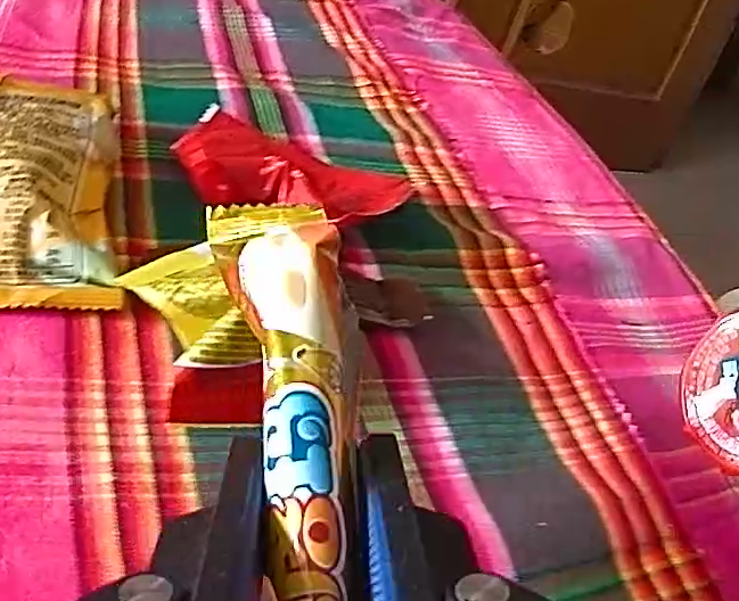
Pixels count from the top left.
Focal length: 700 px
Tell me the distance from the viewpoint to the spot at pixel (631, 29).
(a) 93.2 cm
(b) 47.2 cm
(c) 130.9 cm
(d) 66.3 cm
c

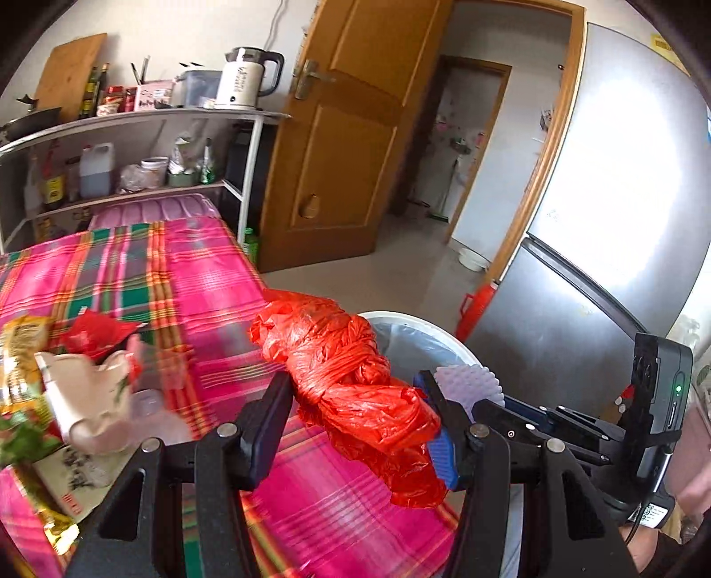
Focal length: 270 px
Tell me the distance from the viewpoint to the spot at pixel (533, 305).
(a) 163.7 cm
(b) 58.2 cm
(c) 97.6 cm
b

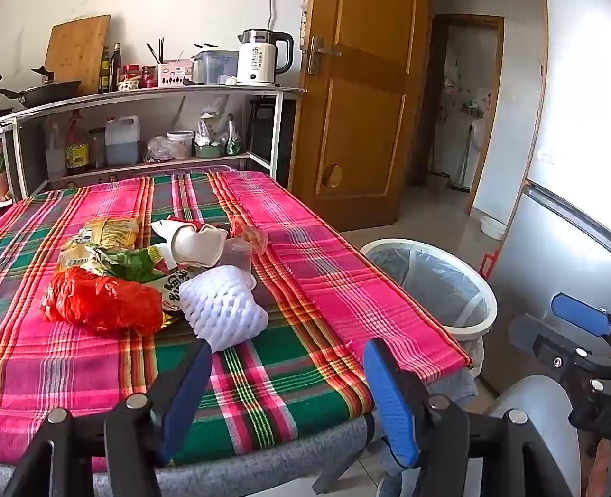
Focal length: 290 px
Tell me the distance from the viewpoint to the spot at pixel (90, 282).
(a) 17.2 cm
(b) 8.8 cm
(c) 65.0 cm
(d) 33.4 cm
a

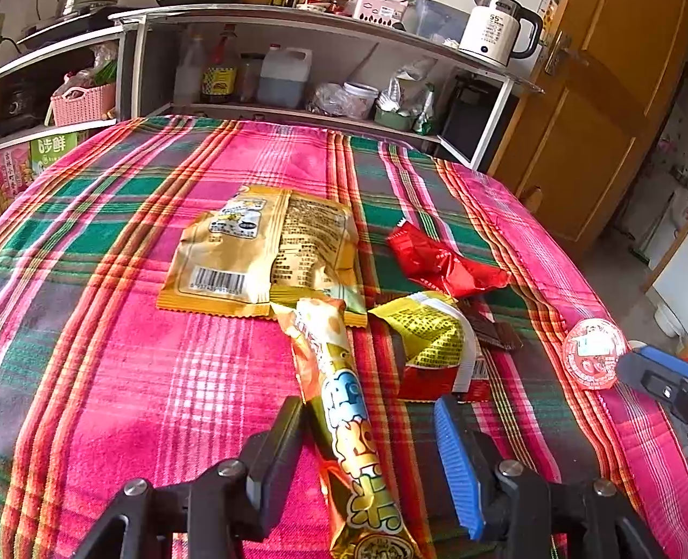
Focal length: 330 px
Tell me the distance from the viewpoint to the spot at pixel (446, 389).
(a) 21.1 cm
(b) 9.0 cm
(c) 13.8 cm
c

